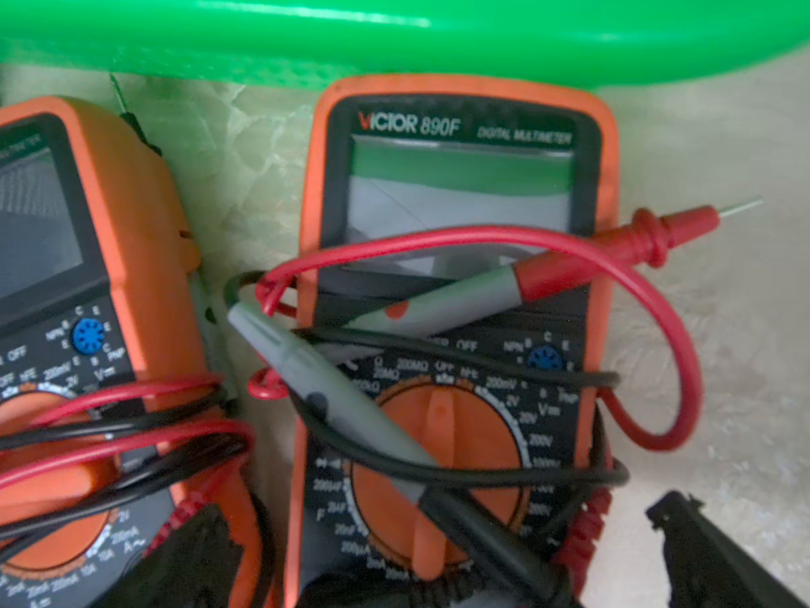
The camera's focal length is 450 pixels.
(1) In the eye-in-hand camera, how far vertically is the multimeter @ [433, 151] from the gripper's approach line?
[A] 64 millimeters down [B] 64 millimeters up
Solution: [B] 64 millimeters up
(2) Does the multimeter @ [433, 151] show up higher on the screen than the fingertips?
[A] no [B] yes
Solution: [B] yes
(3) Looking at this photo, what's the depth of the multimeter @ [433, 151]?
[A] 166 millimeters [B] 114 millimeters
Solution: [B] 114 millimeters
